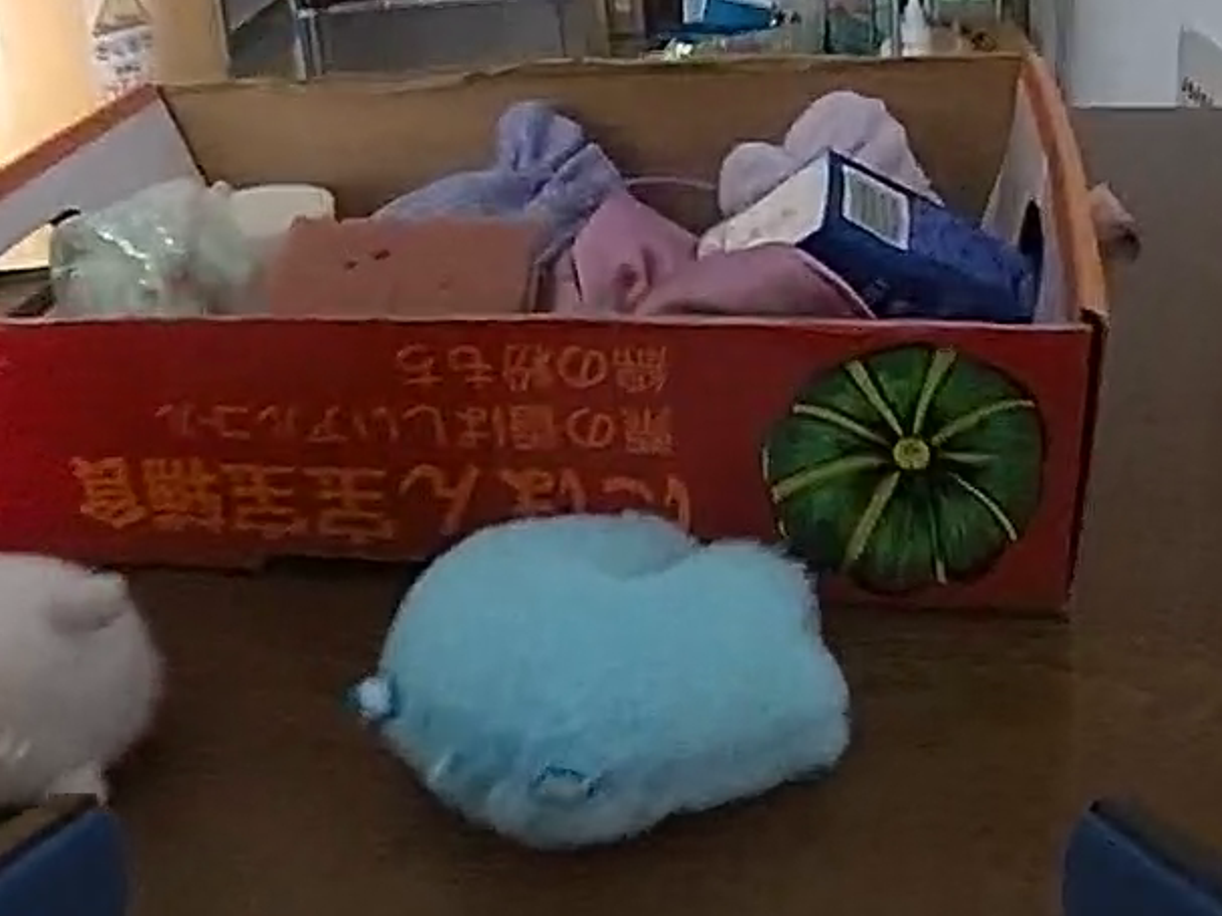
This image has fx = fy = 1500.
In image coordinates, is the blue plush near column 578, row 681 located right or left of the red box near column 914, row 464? Left
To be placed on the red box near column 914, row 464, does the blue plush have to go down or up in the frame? Up
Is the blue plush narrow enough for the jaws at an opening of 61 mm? No
